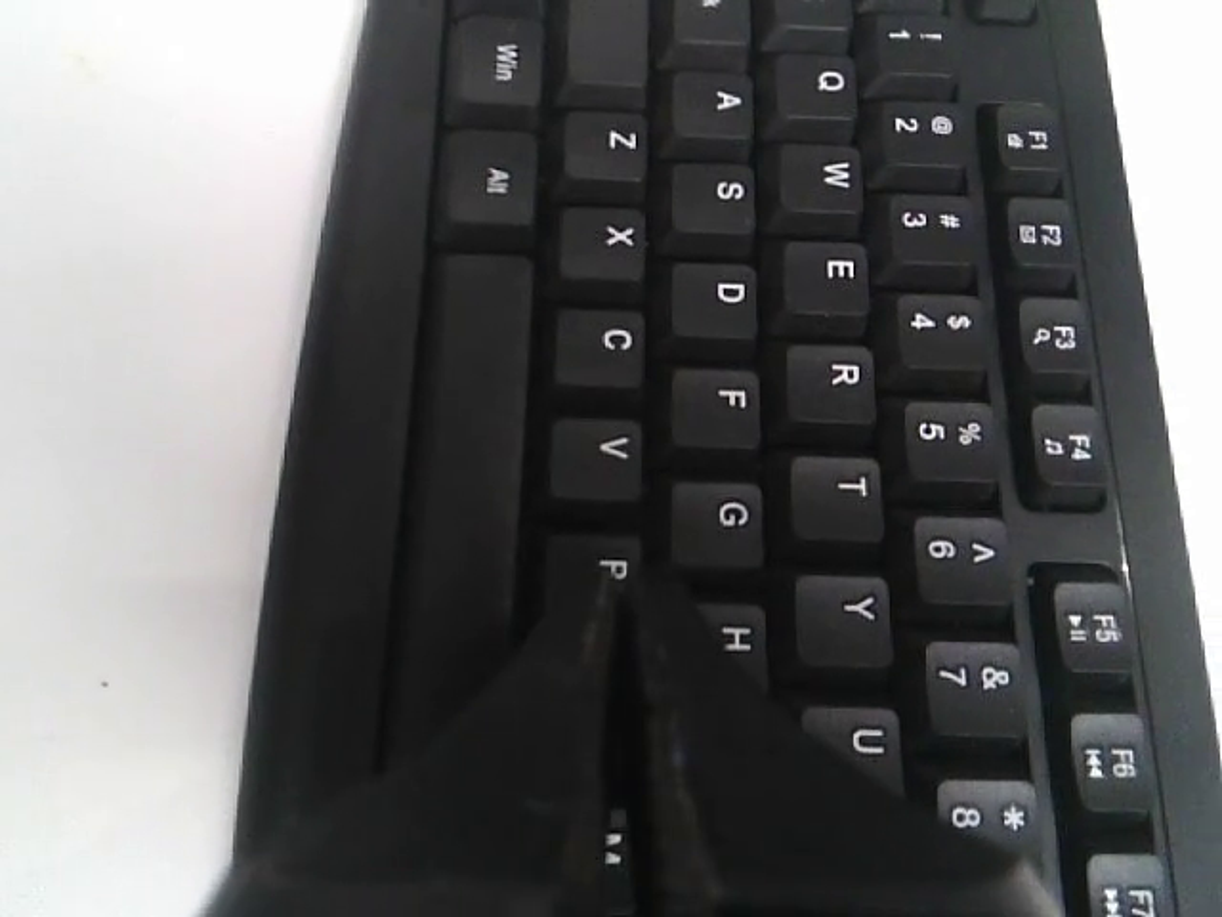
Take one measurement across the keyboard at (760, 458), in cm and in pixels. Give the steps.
True size ≈ 14.6 cm
Opposite edges: (285, 458), (1169, 458)
Size in the image = 1169 − 285 = 884 px
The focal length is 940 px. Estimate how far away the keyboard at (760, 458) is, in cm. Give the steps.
Distance = focal length × true size ÷ size in the image = 940 × 14.6 ÷ 884 = 15.5 cm
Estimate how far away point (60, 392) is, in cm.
16.6
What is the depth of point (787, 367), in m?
0.155
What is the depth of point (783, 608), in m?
0.144
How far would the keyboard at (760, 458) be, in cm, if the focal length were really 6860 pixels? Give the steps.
Distance = focal length × true size ÷ size in the image = 6860 × 14.6 ÷ 884 = 113.3 cm
